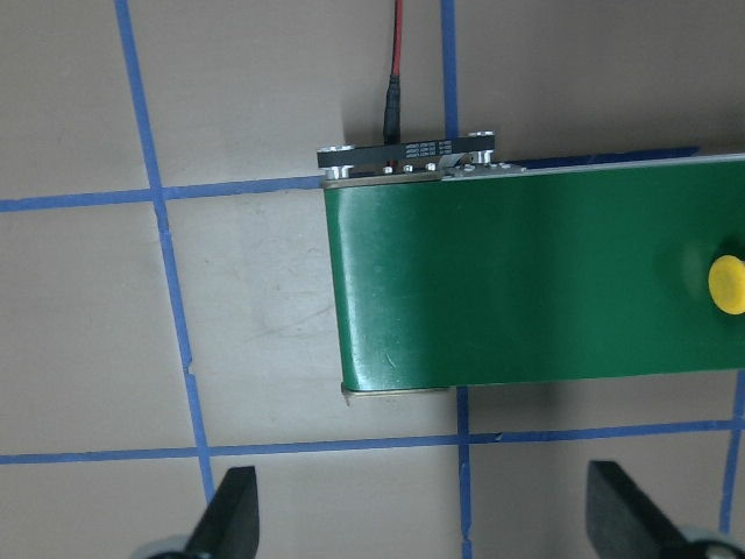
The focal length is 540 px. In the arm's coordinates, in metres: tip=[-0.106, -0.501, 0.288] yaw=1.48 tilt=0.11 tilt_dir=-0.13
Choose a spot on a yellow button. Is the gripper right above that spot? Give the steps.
Yellow button: pixel (728, 268)
Spot straight below the gripper: (396, 292)
Error right in the image ≈ 0.218 m
Error up in the image ≈ 0.017 m
Image right, in the arm's axes = (cos(yaw), sin(yaw)) = (cos(1.48), sin(1.48)) = (0.091, 0.996)
Image up, in the arm's axes = (-sin(yaw), cos(yaw)) = (-0.996, 0.091)
Move = error right · image right + error up · image up = 0.218 · (0.091, 0.996) + 0.017 · (-0.996, 0.091) = (0.003, 0.219) m
Target = tip + move = (-0.106, -0.501) + (0.003, 0.219) = (-0.103, -0.282) m
Length of the move = √(0.003² + 0.219²) = 0.219 m
Lined up (within 0.02 m)? 0.219 ≥ 0.02, so no
